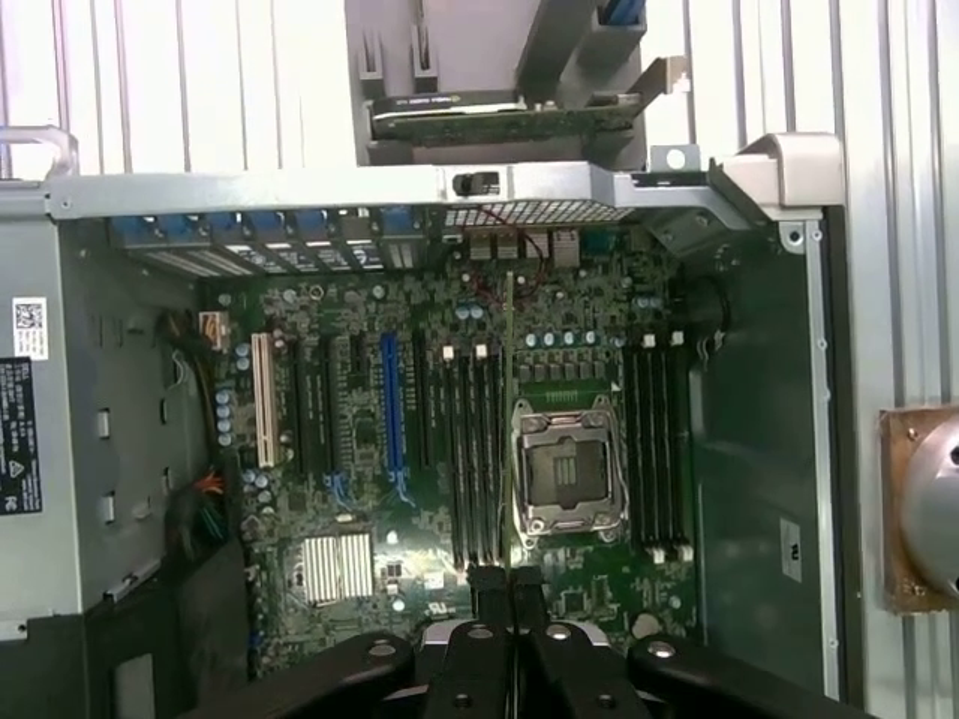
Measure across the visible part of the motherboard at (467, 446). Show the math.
True size ≈ 30.4 cm
Opposite edges: (242, 464), (687, 429)
Size in the image = √((687 − 242)² + (464 − 429)²) = 446 px
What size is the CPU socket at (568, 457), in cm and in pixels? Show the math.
True size ≈ 8.1 cm
Opposite edges: (566, 413), (572, 531)
Size in the image = √((572 − 566)² + (531 − 413)²) = 118 px
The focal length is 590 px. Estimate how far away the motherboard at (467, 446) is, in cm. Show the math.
Distance from the camera = focal length × true size ÷ size in the image = 590 × 30.4 ÷ 446 = 40.2 cm
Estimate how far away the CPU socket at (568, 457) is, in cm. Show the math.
Distance from the camera = focal length × true size ÷ size in the image = 590 × 8.1 ÷ 118 = 40.5 cm
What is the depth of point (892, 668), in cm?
45.7
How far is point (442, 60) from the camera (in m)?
0.41
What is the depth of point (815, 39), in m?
0.45
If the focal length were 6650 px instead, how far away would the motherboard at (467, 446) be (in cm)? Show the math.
Distance from the camera = focal length × true size ÷ size in the image = 6650 × 30.4 ÷ 446 = 453.3 cm
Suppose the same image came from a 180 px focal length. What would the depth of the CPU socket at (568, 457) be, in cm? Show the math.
Distance from the camera = focal length × true size ÷ size in the image = 180 × 8.1 ÷ 118 = 12.4 cm
